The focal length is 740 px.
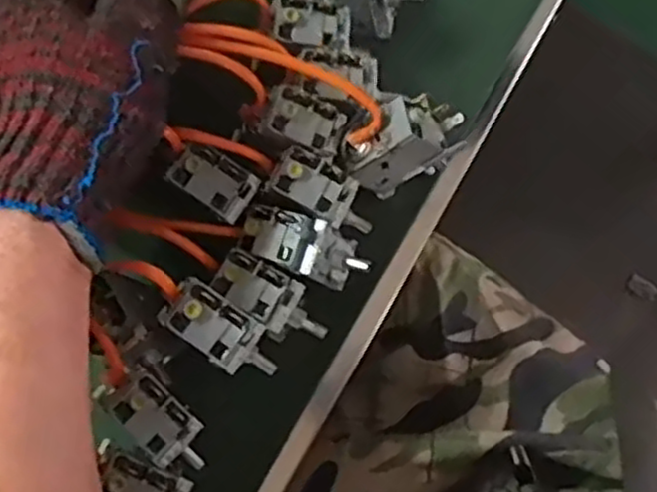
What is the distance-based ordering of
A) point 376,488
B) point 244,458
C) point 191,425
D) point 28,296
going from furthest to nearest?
point 376,488, point 244,458, point 191,425, point 28,296

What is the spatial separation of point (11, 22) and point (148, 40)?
0.166ft

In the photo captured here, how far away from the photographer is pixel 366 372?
17.93 inches

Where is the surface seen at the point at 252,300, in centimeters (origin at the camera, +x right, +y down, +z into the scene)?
(-3.3, 2.4, 32.4)

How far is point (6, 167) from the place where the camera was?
26.0 centimetres

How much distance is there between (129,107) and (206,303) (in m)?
0.09

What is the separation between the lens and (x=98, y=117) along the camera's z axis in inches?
10.75

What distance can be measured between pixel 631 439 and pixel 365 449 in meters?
0.14

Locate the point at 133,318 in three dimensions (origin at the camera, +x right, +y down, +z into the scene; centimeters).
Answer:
(-8.5, 3.1, 32.1)

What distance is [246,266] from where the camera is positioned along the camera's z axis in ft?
1.08

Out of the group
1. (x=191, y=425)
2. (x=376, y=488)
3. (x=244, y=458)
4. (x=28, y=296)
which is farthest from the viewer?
(x=376, y=488)

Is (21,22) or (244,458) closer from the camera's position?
(21,22)

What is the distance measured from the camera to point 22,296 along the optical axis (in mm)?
259

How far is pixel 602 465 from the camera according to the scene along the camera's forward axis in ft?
1.27

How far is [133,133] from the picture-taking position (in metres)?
0.28

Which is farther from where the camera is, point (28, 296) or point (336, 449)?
point (336, 449)

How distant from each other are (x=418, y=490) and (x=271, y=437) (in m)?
0.09

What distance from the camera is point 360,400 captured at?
0.45m

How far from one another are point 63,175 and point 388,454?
0.23 metres

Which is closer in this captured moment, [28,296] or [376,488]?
[28,296]

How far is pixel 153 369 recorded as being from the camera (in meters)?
0.33

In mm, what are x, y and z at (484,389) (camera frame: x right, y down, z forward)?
(89, 82, 428)

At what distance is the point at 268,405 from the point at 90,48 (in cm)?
19.1
